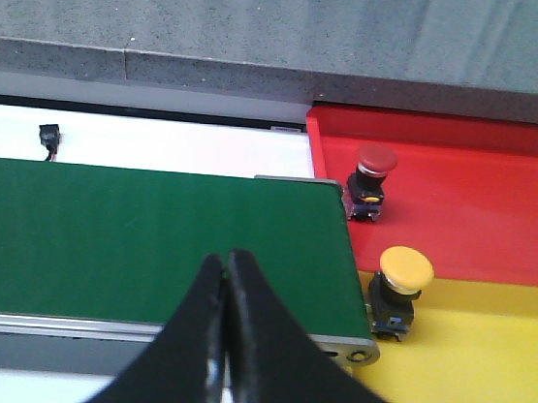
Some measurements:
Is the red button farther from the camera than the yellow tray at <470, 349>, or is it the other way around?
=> red button
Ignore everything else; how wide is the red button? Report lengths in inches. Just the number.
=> 1.4
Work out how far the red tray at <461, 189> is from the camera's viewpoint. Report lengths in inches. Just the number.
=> 21.1
